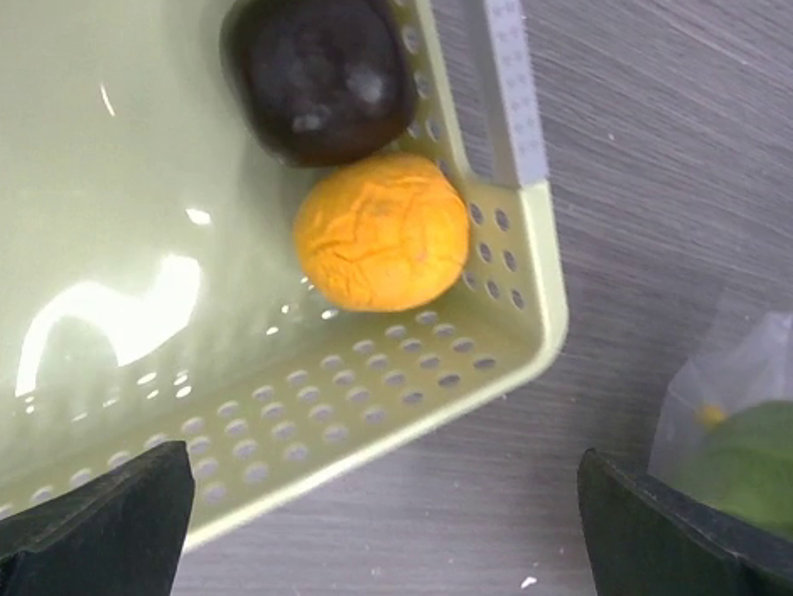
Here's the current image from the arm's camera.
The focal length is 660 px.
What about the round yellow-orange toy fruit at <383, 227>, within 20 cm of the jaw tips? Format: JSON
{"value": true}
